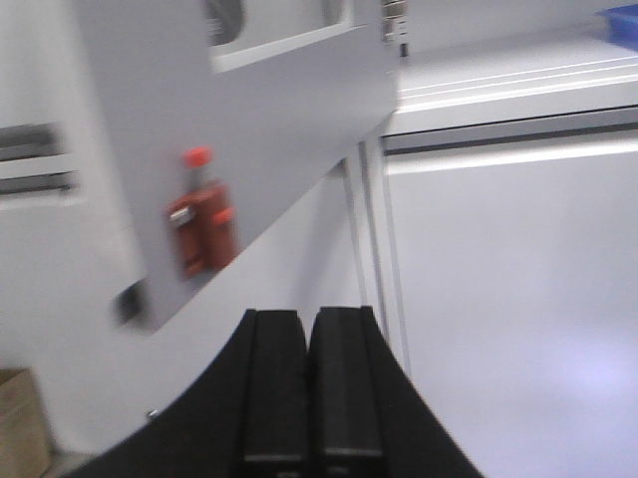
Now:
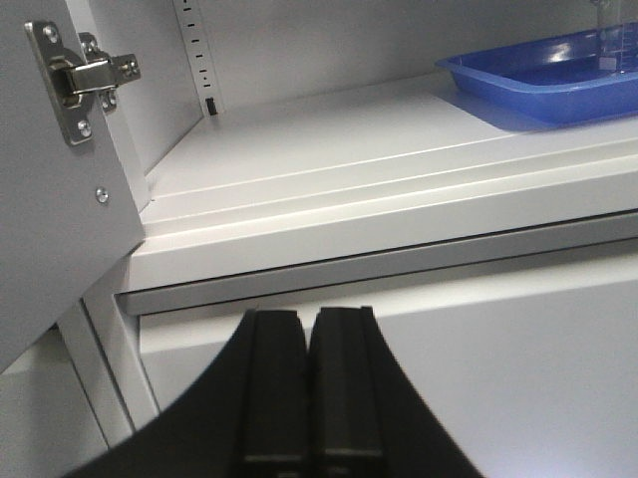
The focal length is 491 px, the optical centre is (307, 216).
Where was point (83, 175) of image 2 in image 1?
[384, 61]
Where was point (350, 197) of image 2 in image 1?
[527, 85]
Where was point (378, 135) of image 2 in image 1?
[542, 60]
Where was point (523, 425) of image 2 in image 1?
[627, 242]
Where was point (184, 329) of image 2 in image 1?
[413, 163]
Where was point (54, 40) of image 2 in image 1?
out of view
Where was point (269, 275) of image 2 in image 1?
[472, 130]
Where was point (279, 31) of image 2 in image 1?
out of view
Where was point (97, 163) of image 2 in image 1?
[388, 56]
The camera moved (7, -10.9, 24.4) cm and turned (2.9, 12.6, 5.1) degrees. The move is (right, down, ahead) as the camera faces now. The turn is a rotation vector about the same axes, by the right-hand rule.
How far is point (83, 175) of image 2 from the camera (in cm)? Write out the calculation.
Same point in image 1: (384, 61)
Lens distortion: small
With the camera's turn undone = (384, 61) rotated by (-2.9, -12.6, -5.1) degrees = (262, 88)
Parallax in x = 262 - 83 = 179 px
Pixels from centre = 262 - 307 = -45 px
Depth = (focal length * move right - pixels from centre * move ahead) / parallax = (491 * 7 - (-45) * 24.4) / 179 = (3437 - (-1098)) / 179 = 4535 / 179 = 25.3 cm
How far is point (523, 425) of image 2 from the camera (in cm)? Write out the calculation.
Same point in image 1: (627, 242)
Lens distortion: small
With the camera's turn undone = (627, 242) rotated by (-2.9, -12.6, -5.1) degrees = (493, 242)
Parallax in y = 242 - 425 = -183 px
Pixels from centre = 242 - 216 = 26 px
Depth = (focal length * move down - pixels from centre * move ahead) / parallax = (491 * (-10.9) - 26 * 24.4) / (-183) = (-5351.9 - 634.4) / (-183) = -5986.3 / (-183) = 32.7 cm
